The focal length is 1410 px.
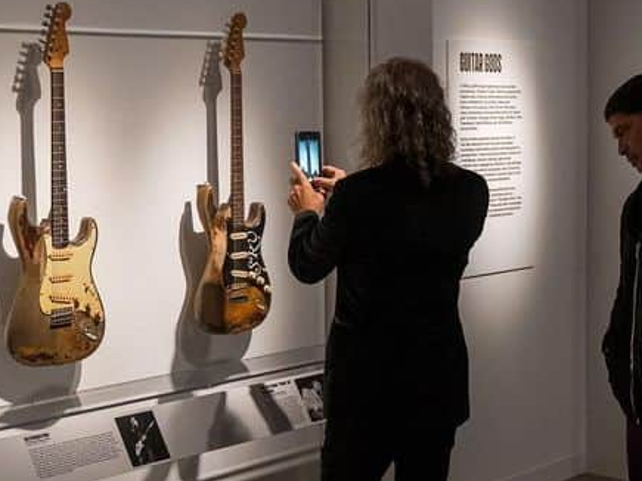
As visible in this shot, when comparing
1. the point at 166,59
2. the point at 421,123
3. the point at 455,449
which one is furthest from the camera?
the point at 455,449

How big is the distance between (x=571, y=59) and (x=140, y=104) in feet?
8.31

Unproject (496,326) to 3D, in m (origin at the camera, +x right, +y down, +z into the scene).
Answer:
(0.67, 0.33, 5.48)

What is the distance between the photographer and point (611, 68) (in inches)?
229

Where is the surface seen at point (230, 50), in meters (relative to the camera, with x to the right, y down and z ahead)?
(-0.26, -0.54, 4.03)

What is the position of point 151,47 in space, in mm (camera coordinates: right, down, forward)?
(-466, -528, 3847)

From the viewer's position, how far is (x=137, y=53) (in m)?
3.81

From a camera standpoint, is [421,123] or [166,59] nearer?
[421,123]

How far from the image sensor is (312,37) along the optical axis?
433 centimetres

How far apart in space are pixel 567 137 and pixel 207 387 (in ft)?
8.06

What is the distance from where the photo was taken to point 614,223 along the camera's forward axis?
19.2 feet

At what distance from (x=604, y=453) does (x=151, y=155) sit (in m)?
2.86

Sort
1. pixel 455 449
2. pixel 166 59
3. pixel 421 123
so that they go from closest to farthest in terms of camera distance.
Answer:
pixel 421 123
pixel 166 59
pixel 455 449

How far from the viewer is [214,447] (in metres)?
3.84

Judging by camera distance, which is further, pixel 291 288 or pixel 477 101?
pixel 477 101

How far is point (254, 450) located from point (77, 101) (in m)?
1.27

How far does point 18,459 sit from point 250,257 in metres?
1.01

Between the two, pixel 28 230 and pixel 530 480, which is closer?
pixel 28 230

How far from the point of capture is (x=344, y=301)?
10.8 ft

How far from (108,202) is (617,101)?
4.41ft

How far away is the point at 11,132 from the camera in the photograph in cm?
353

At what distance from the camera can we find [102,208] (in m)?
3.76

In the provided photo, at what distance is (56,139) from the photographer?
3.51 m
